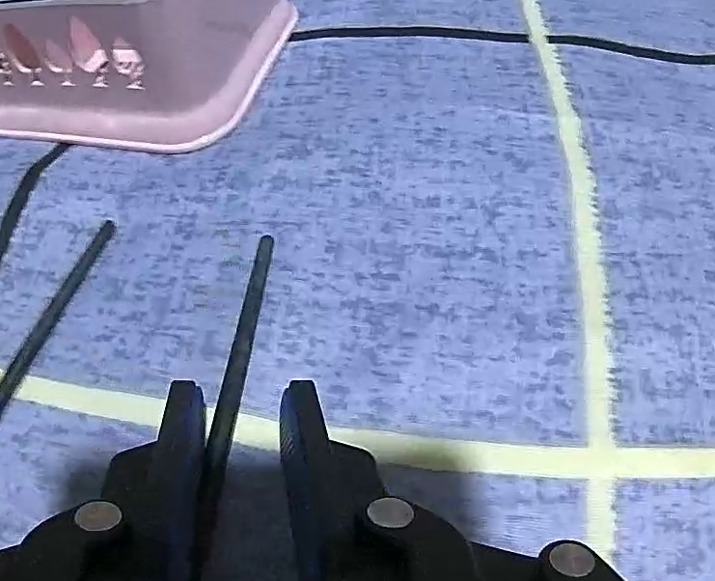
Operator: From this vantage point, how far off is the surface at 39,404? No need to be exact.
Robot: 0.13 m
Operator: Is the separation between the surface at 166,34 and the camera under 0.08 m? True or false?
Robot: false
